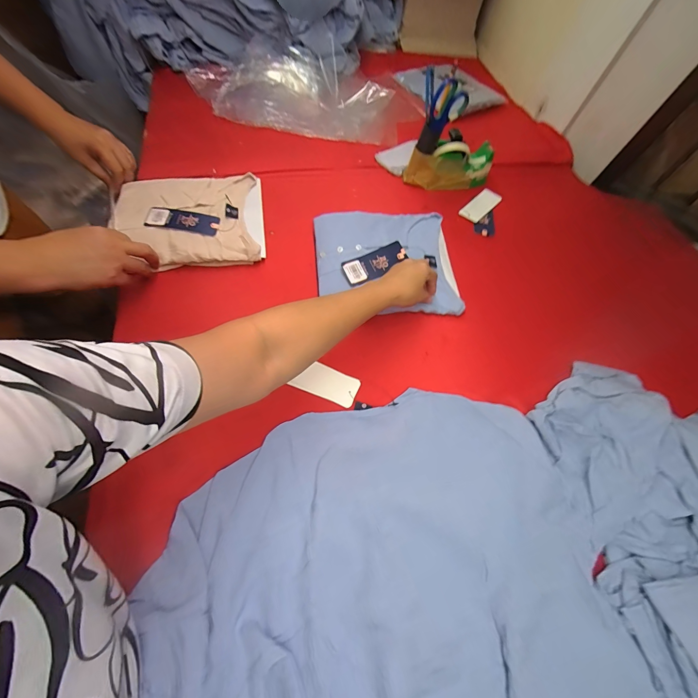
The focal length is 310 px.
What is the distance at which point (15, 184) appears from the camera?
2.997 feet

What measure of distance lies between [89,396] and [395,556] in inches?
14.28

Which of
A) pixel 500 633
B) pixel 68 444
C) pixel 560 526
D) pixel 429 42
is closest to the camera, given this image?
pixel 68 444

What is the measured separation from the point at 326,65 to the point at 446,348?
85.8 centimetres

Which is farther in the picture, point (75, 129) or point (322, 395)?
point (75, 129)

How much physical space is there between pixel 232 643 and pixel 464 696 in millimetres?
243

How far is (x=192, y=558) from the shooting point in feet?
1.174

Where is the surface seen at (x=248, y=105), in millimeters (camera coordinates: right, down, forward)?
(-258, -628, 810)

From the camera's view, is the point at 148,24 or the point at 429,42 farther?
the point at 429,42

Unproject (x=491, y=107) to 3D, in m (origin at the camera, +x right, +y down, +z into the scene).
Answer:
(0.419, -0.708, 0.918)

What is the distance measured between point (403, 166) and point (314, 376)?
574mm

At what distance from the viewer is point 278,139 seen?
771 mm

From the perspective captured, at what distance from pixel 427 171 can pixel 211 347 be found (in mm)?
649

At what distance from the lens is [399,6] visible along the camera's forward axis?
3.256 ft

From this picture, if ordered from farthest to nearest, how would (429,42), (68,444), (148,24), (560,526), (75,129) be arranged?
(429,42), (148,24), (75,129), (560,526), (68,444)

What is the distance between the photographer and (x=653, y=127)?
0.769 metres

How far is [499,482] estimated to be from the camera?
412 millimetres

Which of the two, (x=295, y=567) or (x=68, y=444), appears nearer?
(x=68, y=444)

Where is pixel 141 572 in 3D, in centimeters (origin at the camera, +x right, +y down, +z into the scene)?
(-23.0, 24.9, 34.7)

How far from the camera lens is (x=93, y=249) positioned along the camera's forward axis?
42.2 centimetres

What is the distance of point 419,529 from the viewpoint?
392 millimetres

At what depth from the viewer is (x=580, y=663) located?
12.92 inches

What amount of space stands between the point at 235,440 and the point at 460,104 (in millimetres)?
718
